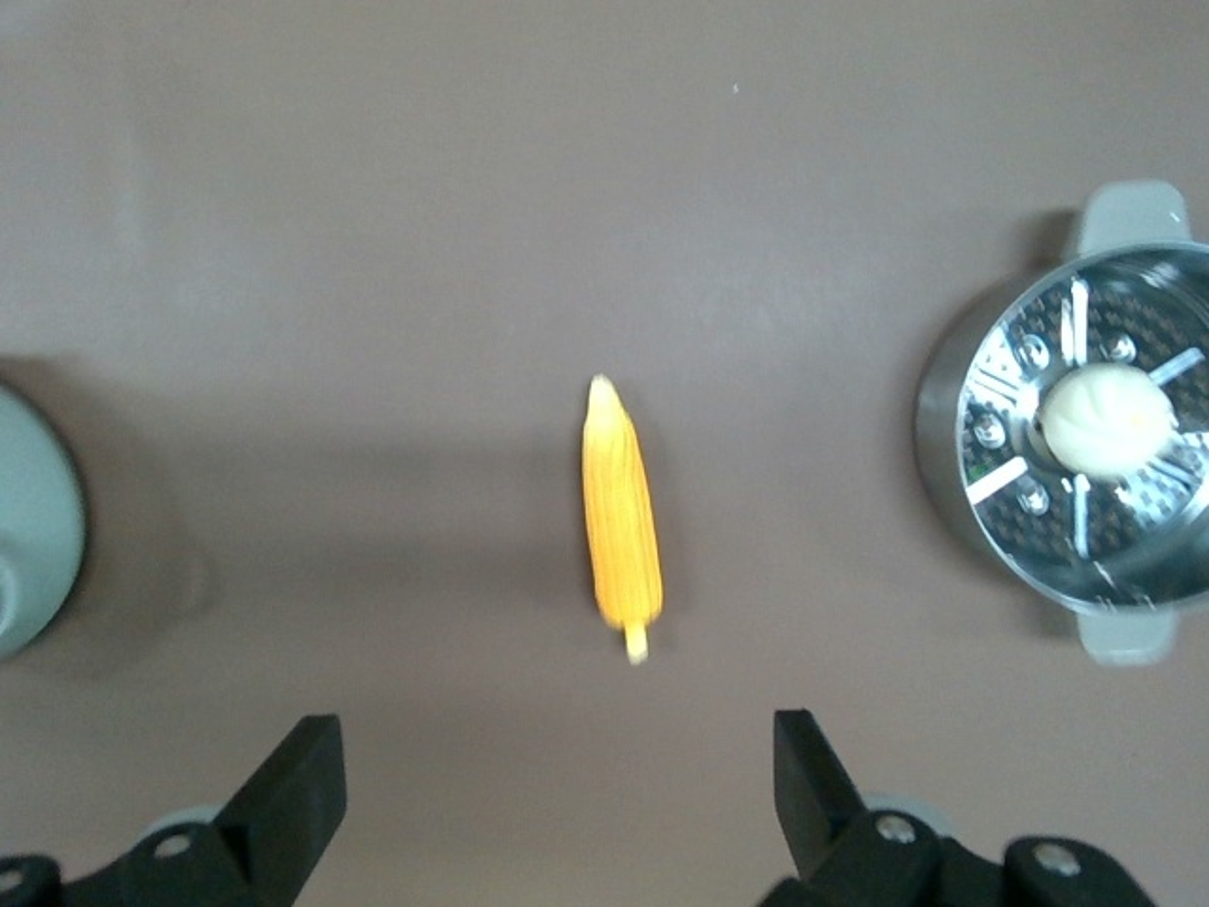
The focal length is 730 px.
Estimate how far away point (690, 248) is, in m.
0.53
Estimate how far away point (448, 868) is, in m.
0.61
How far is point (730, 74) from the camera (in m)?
0.52
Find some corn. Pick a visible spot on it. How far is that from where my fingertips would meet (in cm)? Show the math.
Where the fingertips would meet: at (560, 722), depth ≈ 16.4 cm
Corn: at (624, 547), depth ≈ 52.3 cm
Ahead = object depth - fingertip depth = 52.3 - 16.4 = 35.9 cm
Right of the fingertips ≈ 2.2 cm
Down from the fingertips ≈ 0.5 cm
Straight-line distance = sqrt(ahead^2 + right^2 + down^2) = sqrt(35.9^2 + 2.2^2 + 0.5^2) = 36.0 cm
